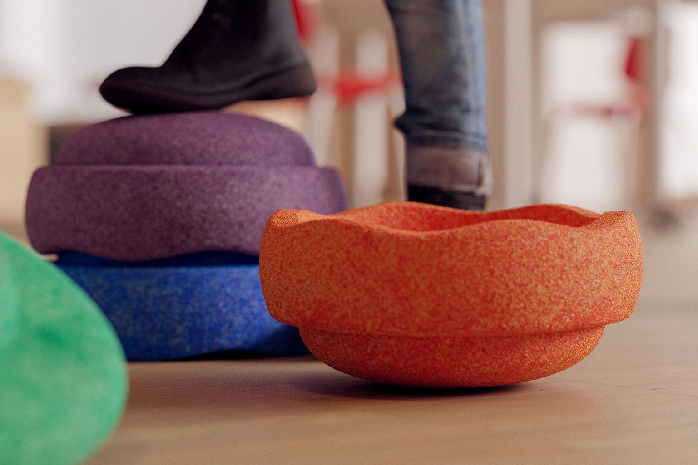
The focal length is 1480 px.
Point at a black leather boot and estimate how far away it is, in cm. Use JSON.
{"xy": [225, 50], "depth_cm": 132.9}
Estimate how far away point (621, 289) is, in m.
1.066
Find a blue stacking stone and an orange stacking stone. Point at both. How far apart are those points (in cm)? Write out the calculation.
Blue stacking stone: pixel (183, 305), depth ≈ 124.7 cm
Orange stacking stone: pixel (451, 289), depth ≈ 102.1 cm
Offset across the image ≈ 21.6 cm
Depth offset = 124.7 - 102.1 = 22.6 cm
Distance = √(offset across the image² + depth offset²) = √(21.6² + 22.6²) = 31.3 cm
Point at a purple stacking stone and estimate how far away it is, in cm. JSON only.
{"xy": [174, 186], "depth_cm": 123.8}
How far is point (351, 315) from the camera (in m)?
1.040
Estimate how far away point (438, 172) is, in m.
1.310
